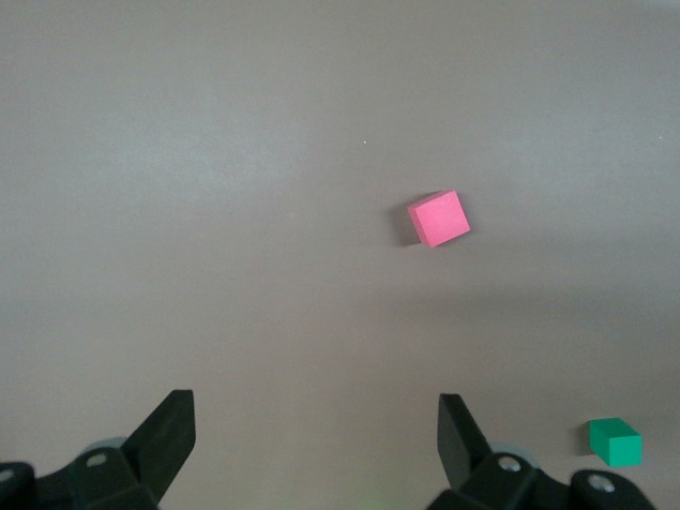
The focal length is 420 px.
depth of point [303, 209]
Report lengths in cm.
Estimated at 61.6 cm.

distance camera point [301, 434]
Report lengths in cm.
66.8 cm or so.

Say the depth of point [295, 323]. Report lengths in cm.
Depth: 64.1 cm.

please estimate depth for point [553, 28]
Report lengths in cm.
The camera is 58.2 cm from point [553, 28].

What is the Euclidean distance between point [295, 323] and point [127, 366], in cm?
It comes to 27.5 cm.

